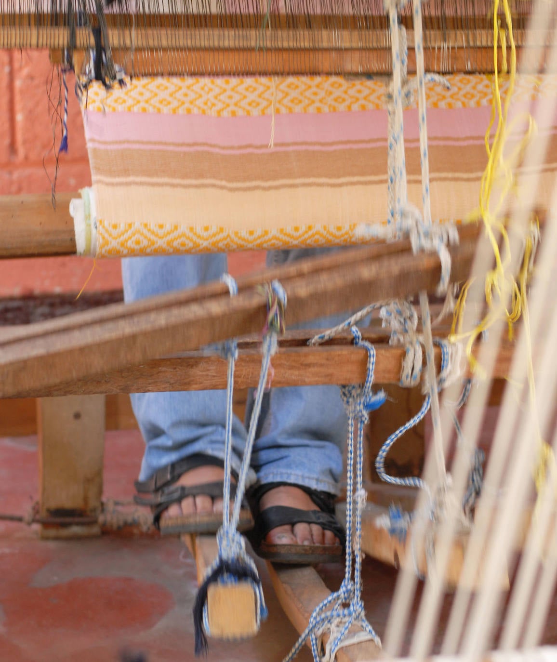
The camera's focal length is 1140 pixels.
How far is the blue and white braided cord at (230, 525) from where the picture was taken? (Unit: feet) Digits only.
5.1
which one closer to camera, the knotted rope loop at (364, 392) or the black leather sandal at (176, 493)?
knotted rope loop
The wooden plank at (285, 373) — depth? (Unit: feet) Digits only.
5.0
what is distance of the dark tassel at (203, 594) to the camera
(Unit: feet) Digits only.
5.1
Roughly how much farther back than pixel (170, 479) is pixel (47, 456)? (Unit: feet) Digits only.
1.0
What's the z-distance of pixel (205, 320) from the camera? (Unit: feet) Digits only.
4.0
